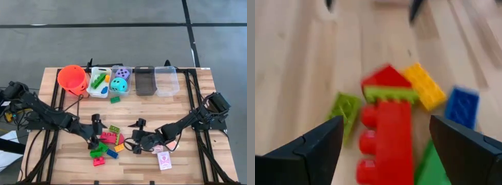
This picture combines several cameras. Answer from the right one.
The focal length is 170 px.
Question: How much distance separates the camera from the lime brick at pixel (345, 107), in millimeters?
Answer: Around 212 millimeters.

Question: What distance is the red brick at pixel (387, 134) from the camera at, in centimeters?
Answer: 18.2 centimeters.

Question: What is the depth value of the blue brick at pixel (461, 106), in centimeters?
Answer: 20.4 centimeters.

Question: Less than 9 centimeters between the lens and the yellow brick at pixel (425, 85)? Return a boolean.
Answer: False

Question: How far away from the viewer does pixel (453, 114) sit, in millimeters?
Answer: It's about 202 millimeters away.

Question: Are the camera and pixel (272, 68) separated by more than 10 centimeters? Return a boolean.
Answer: True

